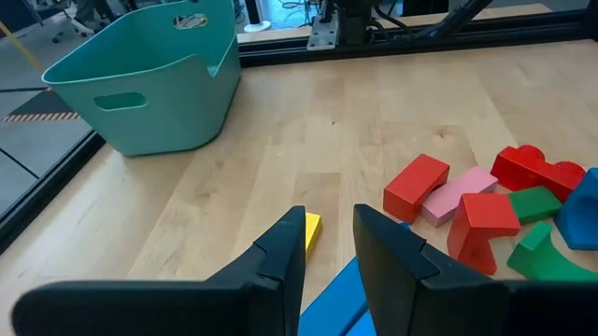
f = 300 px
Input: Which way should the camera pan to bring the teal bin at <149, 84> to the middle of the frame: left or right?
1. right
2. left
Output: 2
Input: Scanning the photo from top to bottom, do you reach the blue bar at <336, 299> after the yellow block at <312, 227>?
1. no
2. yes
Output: 2
